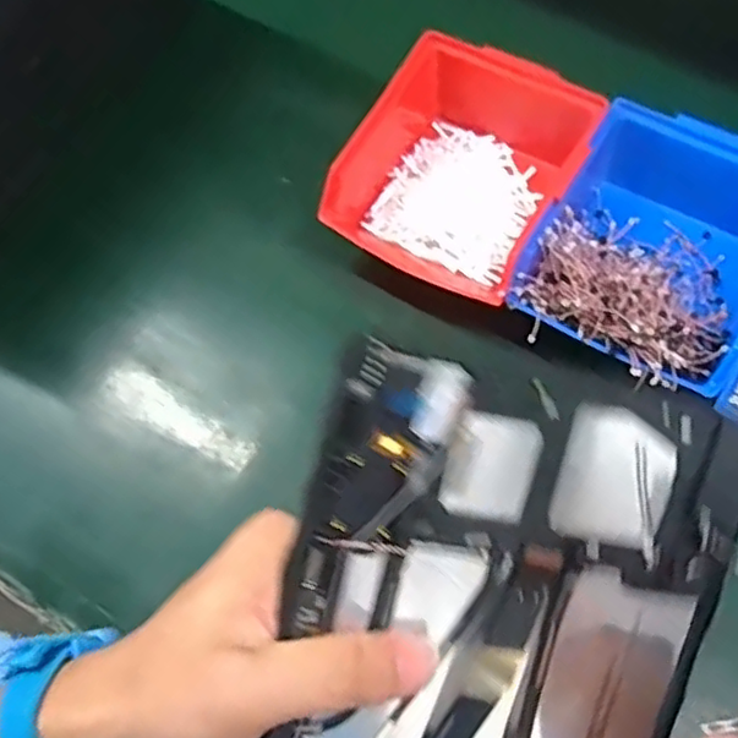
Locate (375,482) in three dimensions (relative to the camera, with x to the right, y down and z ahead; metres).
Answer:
(0.002, 0.036, 0.232)

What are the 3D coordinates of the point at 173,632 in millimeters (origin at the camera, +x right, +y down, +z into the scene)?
(-64, 87, 248)

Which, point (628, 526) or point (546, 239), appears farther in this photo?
point (546, 239)

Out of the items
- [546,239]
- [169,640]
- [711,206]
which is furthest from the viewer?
[711,206]

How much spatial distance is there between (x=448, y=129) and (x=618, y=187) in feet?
0.382

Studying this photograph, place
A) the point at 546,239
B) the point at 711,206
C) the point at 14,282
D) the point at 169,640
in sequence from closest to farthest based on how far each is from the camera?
the point at 169,640, the point at 546,239, the point at 711,206, the point at 14,282

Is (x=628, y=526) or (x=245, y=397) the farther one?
(x=245, y=397)

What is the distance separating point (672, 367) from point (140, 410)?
0.292 metres

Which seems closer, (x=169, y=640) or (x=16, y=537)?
(x=169, y=640)

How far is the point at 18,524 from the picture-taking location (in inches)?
16.33

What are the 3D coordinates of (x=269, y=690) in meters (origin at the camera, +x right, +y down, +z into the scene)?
(-0.029, 0.095, 0.221)

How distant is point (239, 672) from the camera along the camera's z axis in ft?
0.726

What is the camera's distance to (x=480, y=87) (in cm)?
48.8

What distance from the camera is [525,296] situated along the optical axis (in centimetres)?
39.8

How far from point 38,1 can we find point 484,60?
0.243 metres

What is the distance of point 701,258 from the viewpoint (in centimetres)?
43.1

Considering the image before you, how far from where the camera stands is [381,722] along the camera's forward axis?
0.811ft

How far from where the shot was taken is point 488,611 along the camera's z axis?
24.6 centimetres

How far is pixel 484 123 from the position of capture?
0.492m

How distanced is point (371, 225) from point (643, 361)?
18.5cm

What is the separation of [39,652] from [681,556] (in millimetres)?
231

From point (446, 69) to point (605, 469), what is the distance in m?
0.335

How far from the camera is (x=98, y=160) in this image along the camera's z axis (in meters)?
0.505
